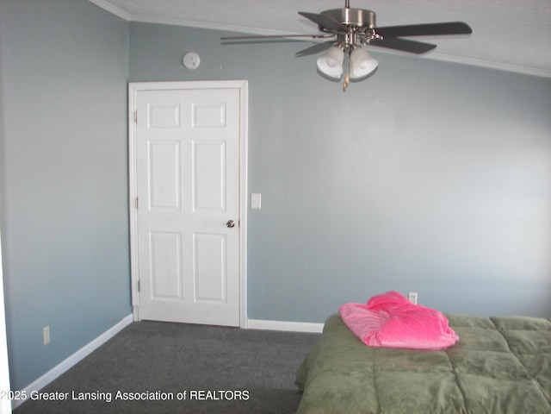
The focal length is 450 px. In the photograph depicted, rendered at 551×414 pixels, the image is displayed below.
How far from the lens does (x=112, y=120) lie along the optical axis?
12.1 ft

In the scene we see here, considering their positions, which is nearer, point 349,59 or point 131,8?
point 349,59

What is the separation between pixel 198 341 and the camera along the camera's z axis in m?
3.68

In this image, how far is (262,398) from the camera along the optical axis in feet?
9.25

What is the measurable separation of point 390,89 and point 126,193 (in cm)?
242

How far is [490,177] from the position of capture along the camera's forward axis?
3.67 m

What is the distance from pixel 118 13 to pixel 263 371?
119 inches

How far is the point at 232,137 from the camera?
3824 millimetres

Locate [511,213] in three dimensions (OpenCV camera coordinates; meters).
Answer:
(1.93, 0.05, 3.67)

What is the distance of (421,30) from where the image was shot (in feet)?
6.23

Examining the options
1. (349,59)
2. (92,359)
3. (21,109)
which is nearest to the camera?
(349,59)

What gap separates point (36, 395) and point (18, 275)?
2.58 ft

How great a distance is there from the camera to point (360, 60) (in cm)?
206

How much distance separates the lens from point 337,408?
5.98 ft

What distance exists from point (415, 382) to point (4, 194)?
238cm

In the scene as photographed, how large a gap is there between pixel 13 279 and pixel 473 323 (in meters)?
2.68

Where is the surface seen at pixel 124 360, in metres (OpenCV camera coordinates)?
(-1.12, 1.14, 3.33)

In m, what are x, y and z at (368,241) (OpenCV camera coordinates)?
(0.79, 0.30, 3.81)

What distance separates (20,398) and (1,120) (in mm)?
1655

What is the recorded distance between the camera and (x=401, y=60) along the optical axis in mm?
3652

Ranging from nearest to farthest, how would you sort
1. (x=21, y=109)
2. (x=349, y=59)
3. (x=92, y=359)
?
(x=349, y=59)
(x=21, y=109)
(x=92, y=359)

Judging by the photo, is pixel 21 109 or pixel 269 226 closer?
pixel 21 109

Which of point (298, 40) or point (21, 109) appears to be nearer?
point (21, 109)
